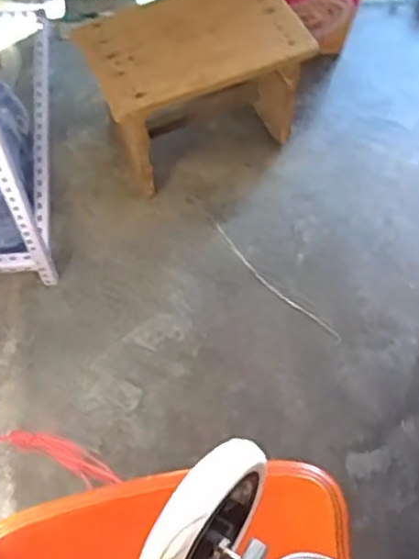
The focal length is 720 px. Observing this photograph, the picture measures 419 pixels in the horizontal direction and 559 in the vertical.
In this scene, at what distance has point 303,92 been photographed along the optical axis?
4.741ft

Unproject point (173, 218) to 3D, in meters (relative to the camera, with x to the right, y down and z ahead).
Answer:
(-0.066, -0.110, 1.313)

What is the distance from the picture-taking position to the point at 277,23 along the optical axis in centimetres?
118.2

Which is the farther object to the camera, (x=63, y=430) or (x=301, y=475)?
(x=63, y=430)

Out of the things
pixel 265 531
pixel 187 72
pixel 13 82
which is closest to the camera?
pixel 265 531

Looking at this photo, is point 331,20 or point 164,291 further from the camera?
point 331,20

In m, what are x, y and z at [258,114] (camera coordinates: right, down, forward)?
(0.096, -0.332, 1.469)

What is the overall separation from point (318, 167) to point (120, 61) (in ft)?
1.484

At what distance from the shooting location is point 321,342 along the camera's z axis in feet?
4.078

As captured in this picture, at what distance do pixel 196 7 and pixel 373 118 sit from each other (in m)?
0.445

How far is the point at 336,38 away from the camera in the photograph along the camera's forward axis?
57.63 inches

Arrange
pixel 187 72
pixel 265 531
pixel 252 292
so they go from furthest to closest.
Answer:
pixel 252 292 > pixel 187 72 > pixel 265 531

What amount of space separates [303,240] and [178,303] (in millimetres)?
261

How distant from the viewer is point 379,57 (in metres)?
1.503

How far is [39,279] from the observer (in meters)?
1.250

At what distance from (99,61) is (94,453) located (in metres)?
0.628

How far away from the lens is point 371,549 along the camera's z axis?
1112mm

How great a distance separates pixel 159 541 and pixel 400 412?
0.806 meters

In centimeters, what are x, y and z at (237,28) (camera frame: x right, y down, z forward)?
(4.3, -40.6, 117.9)

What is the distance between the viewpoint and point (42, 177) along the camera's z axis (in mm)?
1265

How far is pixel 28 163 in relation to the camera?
124.9cm

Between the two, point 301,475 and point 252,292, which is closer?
point 301,475

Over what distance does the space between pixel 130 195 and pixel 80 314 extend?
251mm
